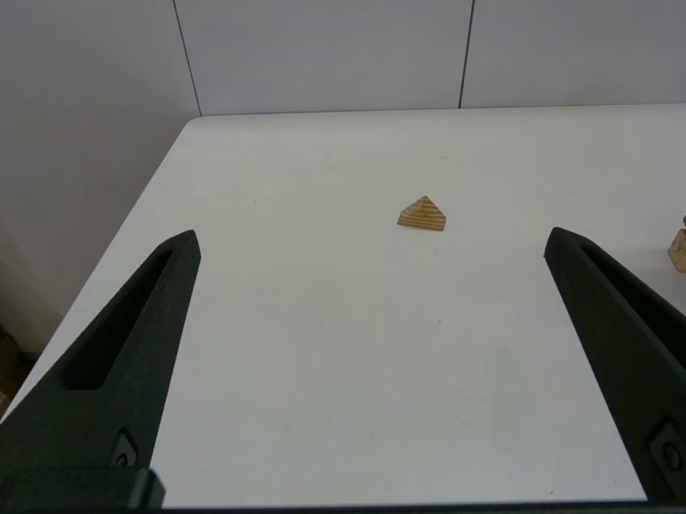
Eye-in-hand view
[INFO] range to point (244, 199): 21 inches
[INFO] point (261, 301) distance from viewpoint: 16 inches
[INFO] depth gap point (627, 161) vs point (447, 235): 4 inches
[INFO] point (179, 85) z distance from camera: 27 inches
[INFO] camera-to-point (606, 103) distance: 27 inches
